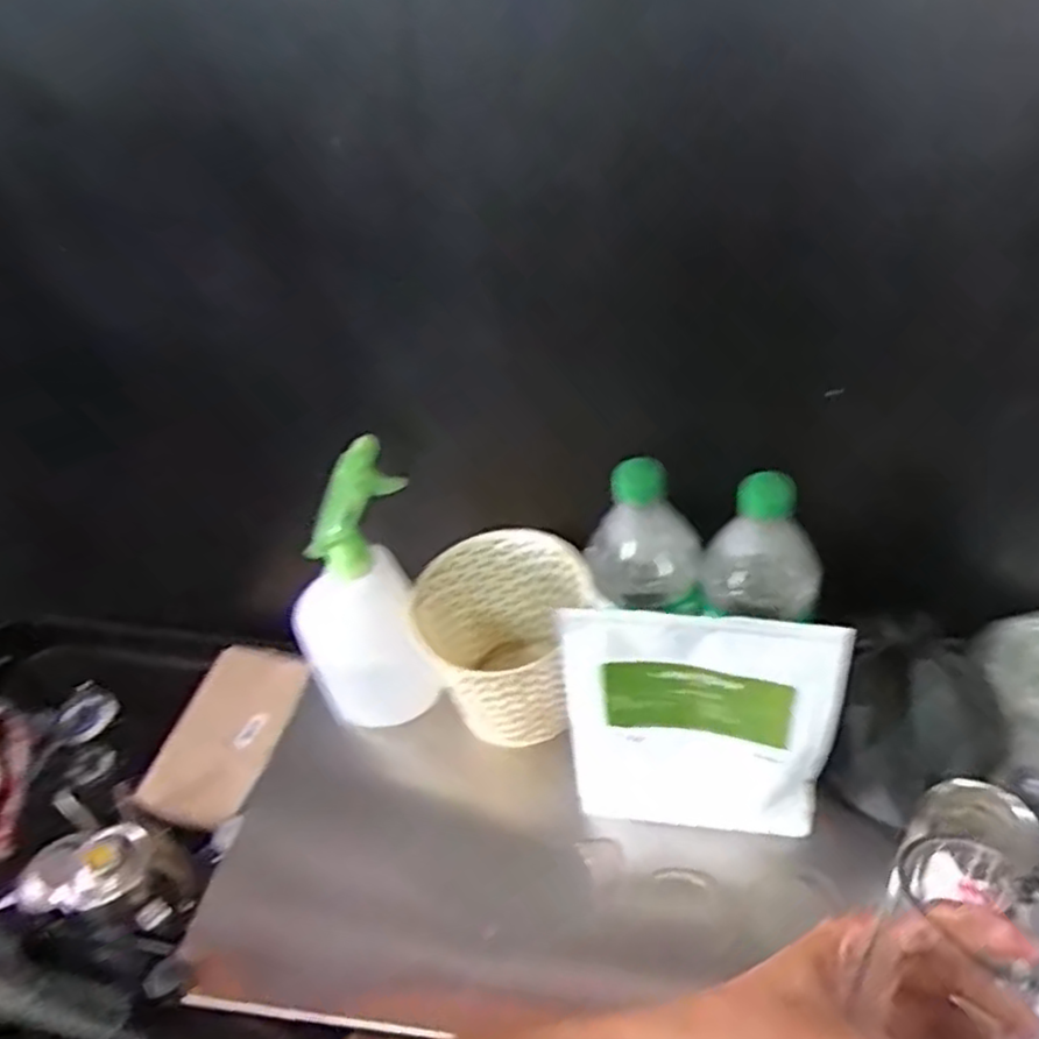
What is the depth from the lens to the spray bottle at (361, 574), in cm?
67.4
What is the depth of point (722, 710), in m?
0.574
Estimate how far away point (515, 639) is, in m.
0.648
